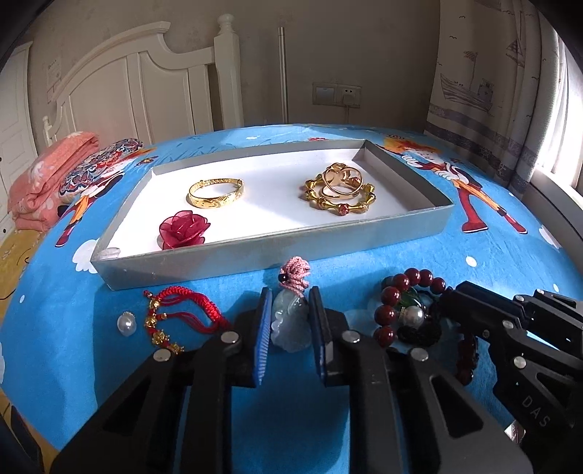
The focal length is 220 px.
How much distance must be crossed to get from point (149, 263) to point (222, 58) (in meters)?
0.792

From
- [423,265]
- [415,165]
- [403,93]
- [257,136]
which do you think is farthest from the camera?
[403,93]

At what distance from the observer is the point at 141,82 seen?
0.612m

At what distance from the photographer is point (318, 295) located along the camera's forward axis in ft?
0.362

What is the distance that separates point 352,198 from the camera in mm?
213

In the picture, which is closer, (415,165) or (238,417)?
(238,417)

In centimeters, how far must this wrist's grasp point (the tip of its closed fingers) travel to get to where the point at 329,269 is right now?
3.6

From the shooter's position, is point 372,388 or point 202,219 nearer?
point 372,388

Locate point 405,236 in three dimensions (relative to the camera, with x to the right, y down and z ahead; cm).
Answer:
(9.0, -0.3, 16.1)

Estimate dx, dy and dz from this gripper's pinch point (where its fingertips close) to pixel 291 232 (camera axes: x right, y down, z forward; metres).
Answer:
(0.001, -0.039, 0.001)

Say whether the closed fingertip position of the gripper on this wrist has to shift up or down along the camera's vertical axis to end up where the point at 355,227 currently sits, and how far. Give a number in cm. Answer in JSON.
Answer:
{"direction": "up", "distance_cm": 4.3}

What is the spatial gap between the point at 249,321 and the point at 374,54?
2.928 feet

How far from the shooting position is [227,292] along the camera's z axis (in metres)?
0.138

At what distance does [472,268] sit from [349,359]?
5.99 inches

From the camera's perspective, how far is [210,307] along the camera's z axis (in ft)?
0.408

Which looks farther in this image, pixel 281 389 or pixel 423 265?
pixel 423 265

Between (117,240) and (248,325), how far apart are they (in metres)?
0.147

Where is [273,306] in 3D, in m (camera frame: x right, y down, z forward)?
(-0.009, 0.035, 0.116)

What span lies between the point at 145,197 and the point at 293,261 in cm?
19.5

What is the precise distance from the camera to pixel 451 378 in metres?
0.048

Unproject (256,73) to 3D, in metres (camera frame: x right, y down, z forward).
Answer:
(-0.126, -0.609, 0.651)

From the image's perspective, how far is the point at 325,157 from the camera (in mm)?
279

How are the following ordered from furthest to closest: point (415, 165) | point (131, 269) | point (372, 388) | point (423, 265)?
1. point (415, 165)
2. point (423, 265)
3. point (131, 269)
4. point (372, 388)

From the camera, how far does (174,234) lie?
0.150 m

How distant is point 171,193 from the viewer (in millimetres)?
228

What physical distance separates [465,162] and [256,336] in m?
0.522

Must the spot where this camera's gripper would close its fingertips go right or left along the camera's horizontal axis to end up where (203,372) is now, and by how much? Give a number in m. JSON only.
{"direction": "left", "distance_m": 0.027}
